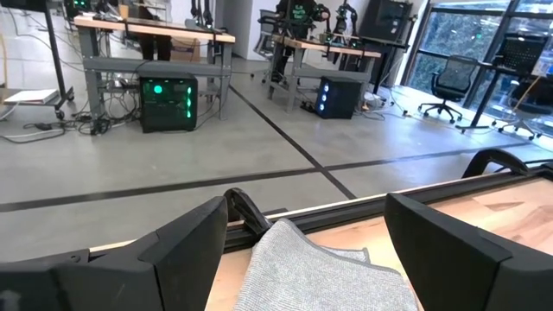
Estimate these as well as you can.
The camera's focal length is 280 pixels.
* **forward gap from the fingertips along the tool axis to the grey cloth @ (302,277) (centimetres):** 11.0
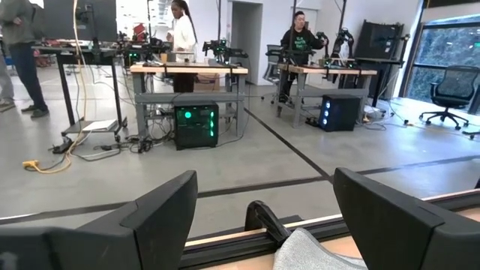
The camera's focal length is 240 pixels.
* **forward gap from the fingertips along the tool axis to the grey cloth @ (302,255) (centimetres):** 12.1
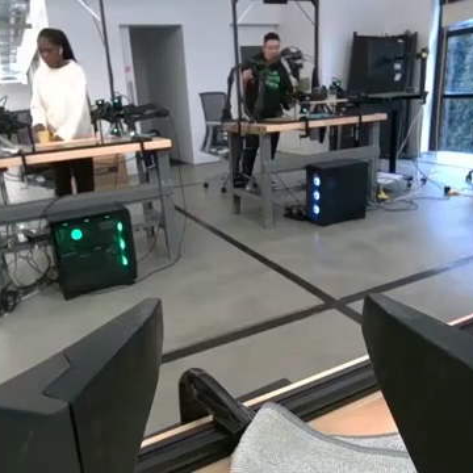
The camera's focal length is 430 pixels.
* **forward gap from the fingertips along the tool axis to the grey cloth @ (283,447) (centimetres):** 12.5
